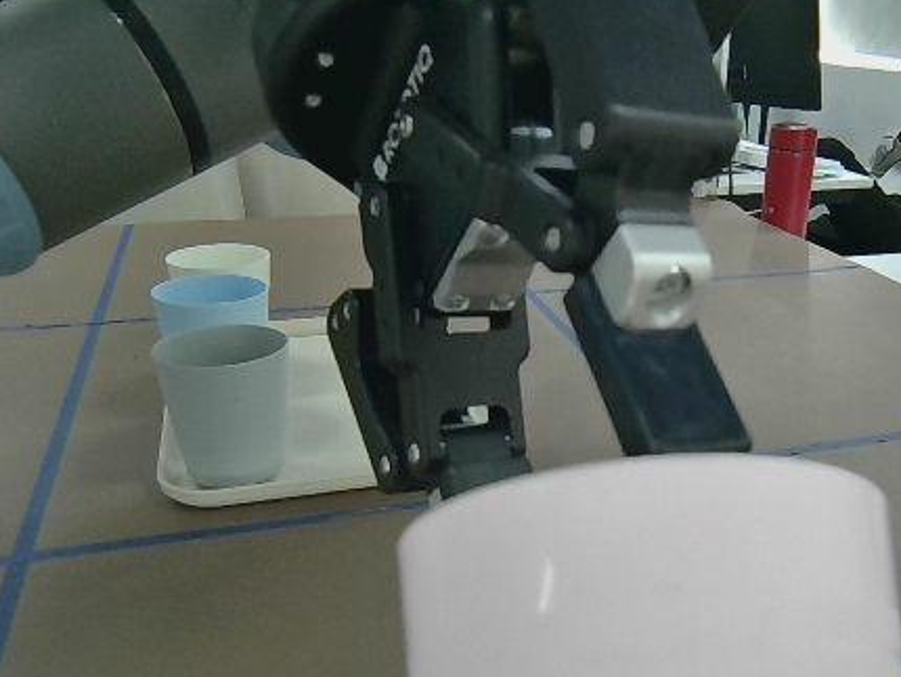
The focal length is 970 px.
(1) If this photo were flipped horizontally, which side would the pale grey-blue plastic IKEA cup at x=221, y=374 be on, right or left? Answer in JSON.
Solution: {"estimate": "right"}
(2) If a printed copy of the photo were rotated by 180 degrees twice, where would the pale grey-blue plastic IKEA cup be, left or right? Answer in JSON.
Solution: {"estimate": "left"}
